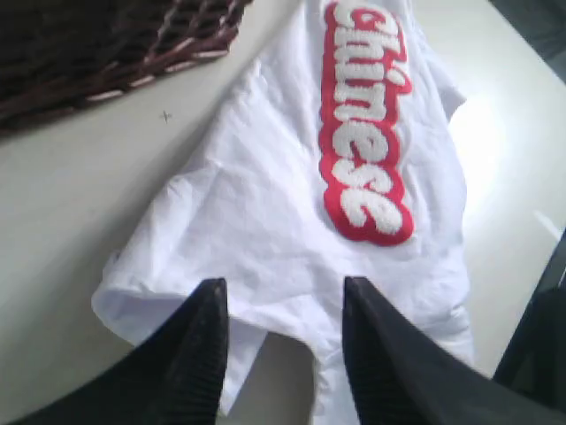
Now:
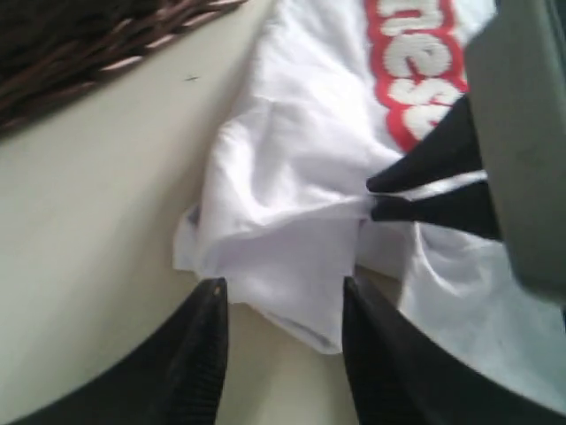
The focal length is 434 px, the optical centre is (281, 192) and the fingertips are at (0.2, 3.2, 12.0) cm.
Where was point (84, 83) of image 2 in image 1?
[66, 108]
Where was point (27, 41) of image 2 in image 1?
[25, 72]
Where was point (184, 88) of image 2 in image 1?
[157, 125]
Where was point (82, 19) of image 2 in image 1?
[76, 60]
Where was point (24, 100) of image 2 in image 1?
[12, 117]
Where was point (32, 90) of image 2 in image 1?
[20, 110]
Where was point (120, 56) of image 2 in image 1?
[105, 89]
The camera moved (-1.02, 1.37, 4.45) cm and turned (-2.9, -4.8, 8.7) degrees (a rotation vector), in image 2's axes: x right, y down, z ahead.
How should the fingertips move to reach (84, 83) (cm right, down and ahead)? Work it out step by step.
In image 1: (66, 108)
Lens distortion: small
With the camera's turn undone = (66, 108) rotated by (2.9, 4.8, -8.7) degrees = (96, 119)
Disparity in y = 119 − 83 = 36 px
Pixels from centre = 119 − 192 = -73 px
Depth = (focal length × move down − pixels from centre × move ahead) / disparity = (434 × 1.37 − (-73) × 4.45) / 36 = (594.58 − (-324.85)) / 36 = 919.43 / 36 = 25.5 cm
Right of the camera = (x − centre x) × depth / focal length = (84 − 281) × 25.5 / 434 = -11.6 cm
Down from the camera = (y − centre y) × depth / focal length = (83 − 192) × 25.5 / 434 = -6.4 cm
From the fingertips = (right, down, depth) − fingertips = (-11.6, -6.4, 25.5) − (0.2, 3.2, 12.0) = (-11.8, -9.6, 13.5) cm
Between the fingers? no
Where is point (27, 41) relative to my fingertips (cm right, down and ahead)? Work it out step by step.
In image 1: (25, 72)
Lens distortion: small
With the camera's turn undone = (25, 72) rotated by (2.9, 4.8, -8.7) degrees = (53, 91)
Disparity in y = 91 − 41 = 50 px
Pixels from centre = 91 − 192 = -101 px
Depth = (focal length × move down − pixels from centre × move ahead) / disparity = (434 × 1.37 − (-101) × 4.45) / 50 = (594.58 − (-449.45)) / 50 = 1044.03 / 50 = 20.9 cm
Right of the camera ≈ -12.1 cm
Down from the camera ≈ -7.2 cm
From the fingertips = (right, down, depth) − fingertips = (-12.1, -7.2, 20.9) − (0.2, 3.2, 12.0) = (-12.3, -10.4, 8.9) cm
Between the fingers? no
